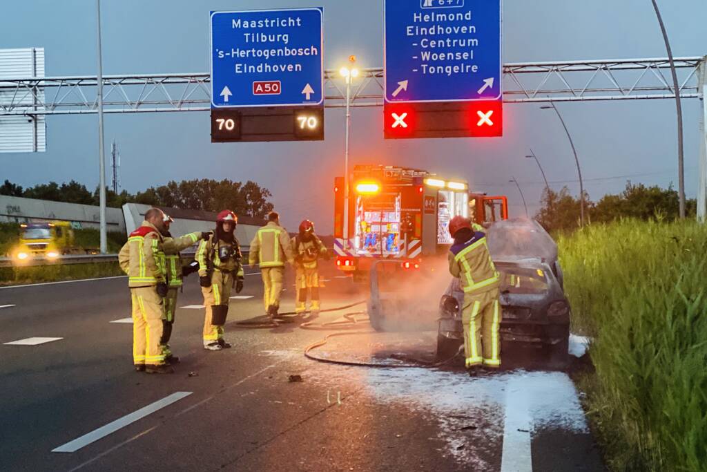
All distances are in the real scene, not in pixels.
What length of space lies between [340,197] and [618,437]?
1509 centimetres

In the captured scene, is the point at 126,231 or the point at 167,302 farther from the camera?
the point at 126,231

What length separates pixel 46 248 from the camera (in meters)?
33.2

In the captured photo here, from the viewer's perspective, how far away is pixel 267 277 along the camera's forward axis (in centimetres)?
1407

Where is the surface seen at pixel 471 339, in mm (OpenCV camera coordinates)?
(1244, 1088, 8617)

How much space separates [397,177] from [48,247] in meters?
19.2

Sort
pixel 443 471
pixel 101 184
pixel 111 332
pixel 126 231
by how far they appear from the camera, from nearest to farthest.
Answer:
pixel 443 471, pixel 111 332, pixel 101 184, pixel 126 231

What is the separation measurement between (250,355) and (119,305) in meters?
8.03

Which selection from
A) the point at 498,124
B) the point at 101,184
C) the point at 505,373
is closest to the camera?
the point at 505,373

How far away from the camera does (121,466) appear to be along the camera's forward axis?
530 cm

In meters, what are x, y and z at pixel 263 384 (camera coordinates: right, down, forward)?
(-0.90, 1.48, 8.20)

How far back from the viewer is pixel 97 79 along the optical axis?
101 feet

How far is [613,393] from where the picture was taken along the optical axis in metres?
6.24

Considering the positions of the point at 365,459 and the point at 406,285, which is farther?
the point at 406,285

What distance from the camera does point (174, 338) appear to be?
12.0 meters

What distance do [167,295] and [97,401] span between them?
8.22 feet

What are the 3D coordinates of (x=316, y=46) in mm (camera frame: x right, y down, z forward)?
(-988, -5059, 21938)

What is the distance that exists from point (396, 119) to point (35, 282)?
12.0 metres

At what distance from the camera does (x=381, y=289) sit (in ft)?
45.4

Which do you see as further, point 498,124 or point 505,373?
point 498,124

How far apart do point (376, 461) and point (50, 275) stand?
2239 cm

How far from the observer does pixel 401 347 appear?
10703 millimetres

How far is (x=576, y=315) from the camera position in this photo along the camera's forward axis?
12766mm
